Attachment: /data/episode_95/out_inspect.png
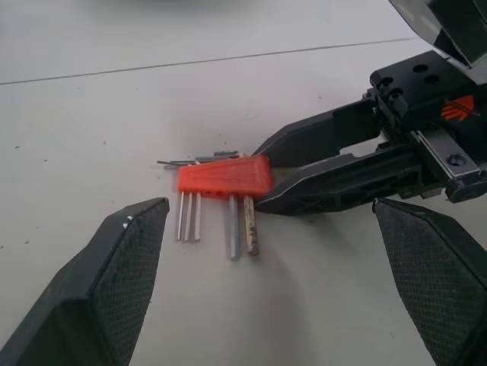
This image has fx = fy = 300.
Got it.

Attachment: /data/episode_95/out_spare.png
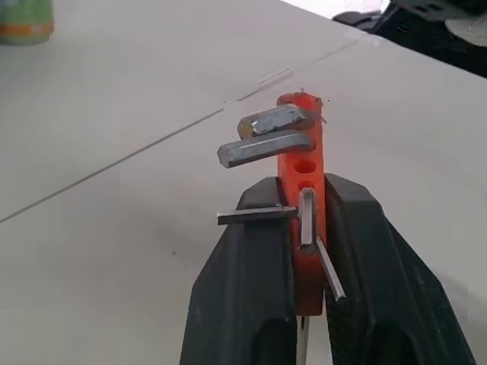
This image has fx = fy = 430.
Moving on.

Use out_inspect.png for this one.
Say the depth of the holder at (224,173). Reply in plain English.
Its depth is about 16 centimeters.
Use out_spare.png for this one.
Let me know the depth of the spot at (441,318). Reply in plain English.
Roughly 6 centimeters.
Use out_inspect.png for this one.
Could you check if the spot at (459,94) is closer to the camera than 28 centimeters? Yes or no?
yes
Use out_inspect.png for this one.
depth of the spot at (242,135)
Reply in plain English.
Looks like 19 centimeters.
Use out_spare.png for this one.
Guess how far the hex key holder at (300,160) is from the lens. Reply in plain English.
Depth: 9 centimeters.
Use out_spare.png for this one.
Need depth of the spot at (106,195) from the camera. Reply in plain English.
Around 27 centimeters.
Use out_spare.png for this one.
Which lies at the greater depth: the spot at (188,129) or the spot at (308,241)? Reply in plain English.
The spot at (188,129), by depth.
